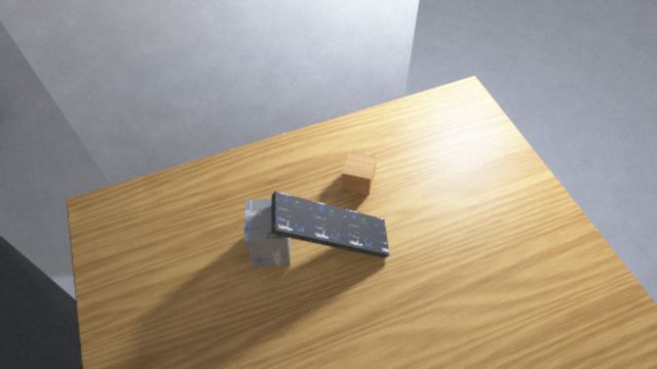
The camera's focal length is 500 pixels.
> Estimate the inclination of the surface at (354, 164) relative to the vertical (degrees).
90
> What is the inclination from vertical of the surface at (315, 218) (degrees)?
59
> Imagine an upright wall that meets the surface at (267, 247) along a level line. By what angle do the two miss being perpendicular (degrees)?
90
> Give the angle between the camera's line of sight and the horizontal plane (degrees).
55
